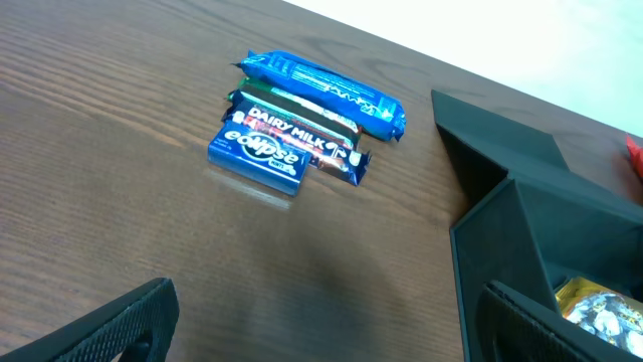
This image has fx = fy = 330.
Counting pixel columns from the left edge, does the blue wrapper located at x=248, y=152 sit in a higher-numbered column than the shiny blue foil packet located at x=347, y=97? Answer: no
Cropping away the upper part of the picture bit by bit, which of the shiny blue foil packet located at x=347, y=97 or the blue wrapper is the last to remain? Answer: the blue wrapper
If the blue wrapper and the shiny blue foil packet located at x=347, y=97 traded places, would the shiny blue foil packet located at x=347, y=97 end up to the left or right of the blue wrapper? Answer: left
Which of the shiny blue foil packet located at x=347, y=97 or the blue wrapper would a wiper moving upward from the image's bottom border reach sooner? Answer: the blue wrapper
